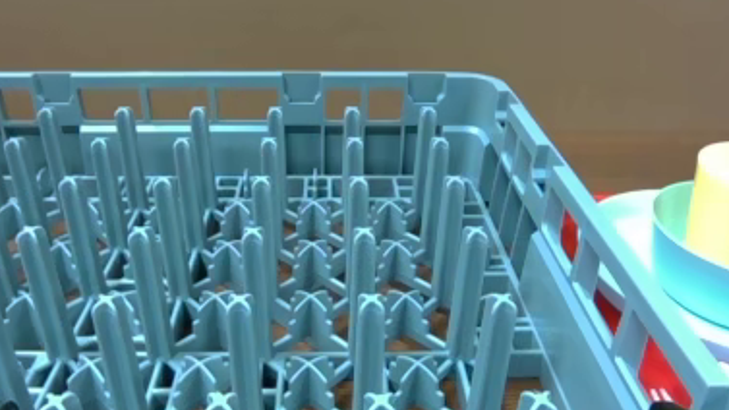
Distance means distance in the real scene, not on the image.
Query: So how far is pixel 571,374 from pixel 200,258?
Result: A straight line from pixel 571,374 to pixel 200,258 would be 237mm long.
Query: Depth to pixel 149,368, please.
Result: In this image, the depth of pixel 149,368 is roughly 321mm.
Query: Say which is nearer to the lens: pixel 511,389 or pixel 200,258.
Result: Checking pixel 511,389 against pixel 200,258, the one with less depth is pixel 511,389.
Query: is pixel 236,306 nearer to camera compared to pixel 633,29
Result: yep
